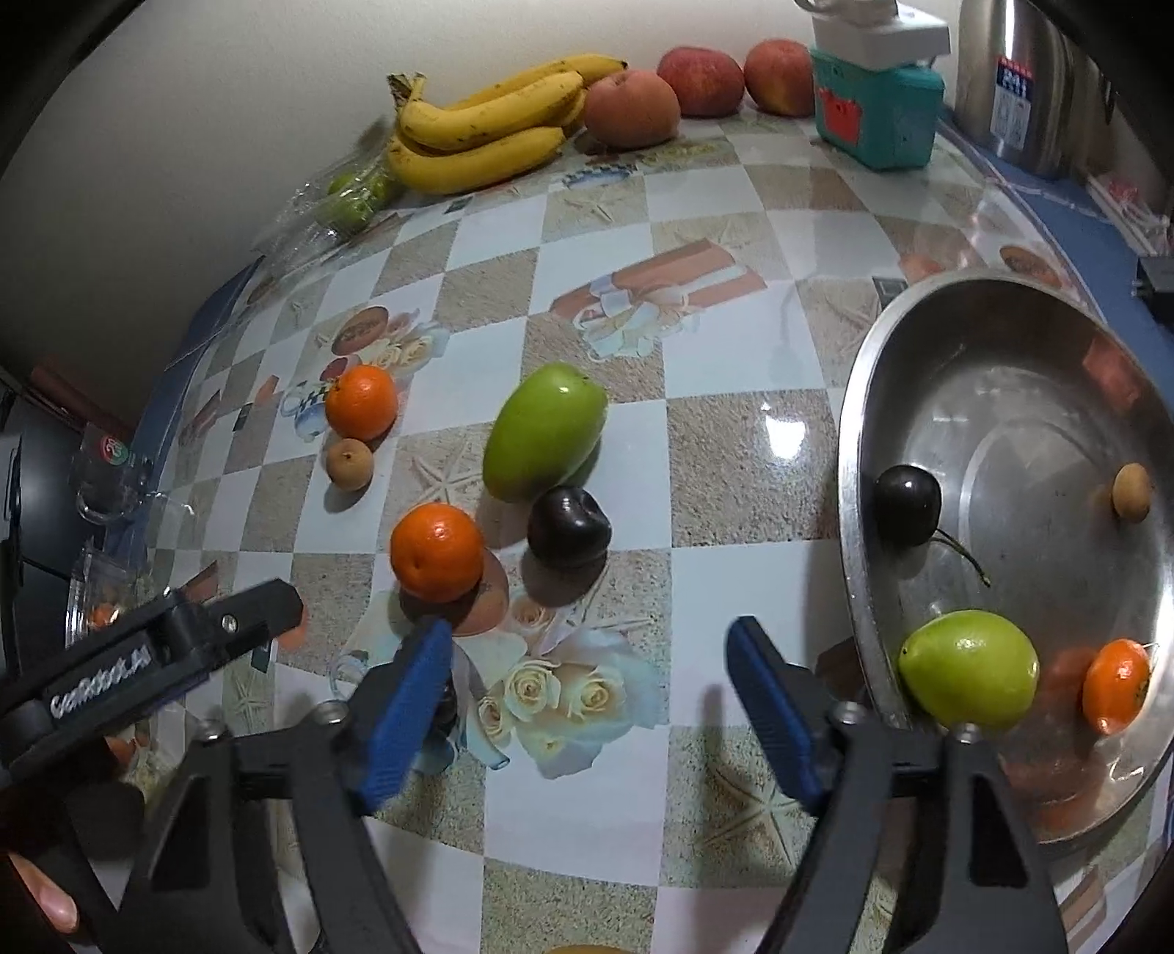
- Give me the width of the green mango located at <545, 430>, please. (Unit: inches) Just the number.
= 1.4
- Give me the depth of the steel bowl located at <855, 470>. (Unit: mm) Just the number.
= 114
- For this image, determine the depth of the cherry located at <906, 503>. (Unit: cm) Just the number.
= 11.7
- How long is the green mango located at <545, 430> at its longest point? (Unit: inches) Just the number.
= 2.1
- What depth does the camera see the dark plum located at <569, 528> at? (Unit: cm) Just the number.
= 14.6
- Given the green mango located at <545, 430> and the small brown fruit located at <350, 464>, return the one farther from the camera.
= small brown fruit
